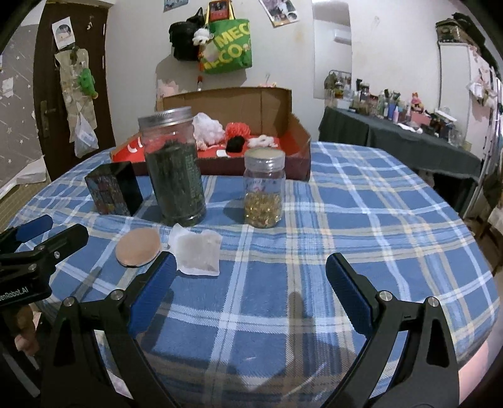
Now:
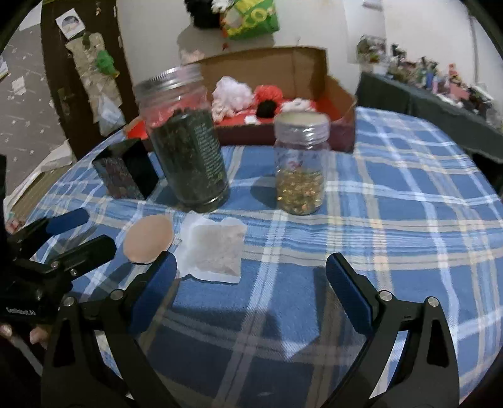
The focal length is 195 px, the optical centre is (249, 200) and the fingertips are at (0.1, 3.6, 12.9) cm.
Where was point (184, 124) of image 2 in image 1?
[176, 154]
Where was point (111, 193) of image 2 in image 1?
[98, 209]
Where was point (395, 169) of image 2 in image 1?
[345, 191]
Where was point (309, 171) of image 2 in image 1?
[270, 193]
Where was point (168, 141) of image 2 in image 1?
[163, 165]
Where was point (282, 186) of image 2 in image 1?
[249, 205]
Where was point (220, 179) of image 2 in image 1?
[199, 199]
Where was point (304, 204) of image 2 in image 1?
[267, 219]
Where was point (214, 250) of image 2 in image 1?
[197, 253]
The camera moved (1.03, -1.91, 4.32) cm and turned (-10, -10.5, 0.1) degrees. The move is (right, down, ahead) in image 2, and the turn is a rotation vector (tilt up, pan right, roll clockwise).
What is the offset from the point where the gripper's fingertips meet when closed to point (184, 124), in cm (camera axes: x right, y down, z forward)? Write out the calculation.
Match in image 1: (176, 154)
Lens distortion: small
Without the rotation = (176, 154) rotated by (10, 10.5, -0.1) degrees = (212, 120)
Disparity in x = 212 − 184 = 28 px
Pixels from centre = 212 − 249 = -37 px
Depth = (focal length × move right − pixels from centre × move ahead) ÷ disparity = (195 × 1.03 − (-37) × 4.32) ÷ 28 = (200.85 − (-159.84)) ÷ 28 = 360.69 ÷ 28 = 12.9 cm
Right of the camera ≈ -4.8 cm
Down from the camera ≈ -5.5 cm
Offset = (right, down, depth) − fingertips = (-4.8, -5.5, 12.9) − (0.1, 3.6, 12.9) = (-4.9, -9.1, 0.0) cm
If I closed now, would that point be between the fingertips? no
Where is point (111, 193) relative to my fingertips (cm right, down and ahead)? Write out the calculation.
Match in image 1: (98, 209)
Lens distortion: too large to triangulate
Depth ≈ 21.8 cm
Right of the camera ≈ -19.1 cm
Down from the camera ≈ -1.0 cm
Offset = (right, down, depth) − fingertips = (-19.1, -1.0, 21.8) − (0.1, 3.6, 12.9) = (-19.2, -4.6, 8.9) cm
If I closed now, would that point be between the fingertips? no
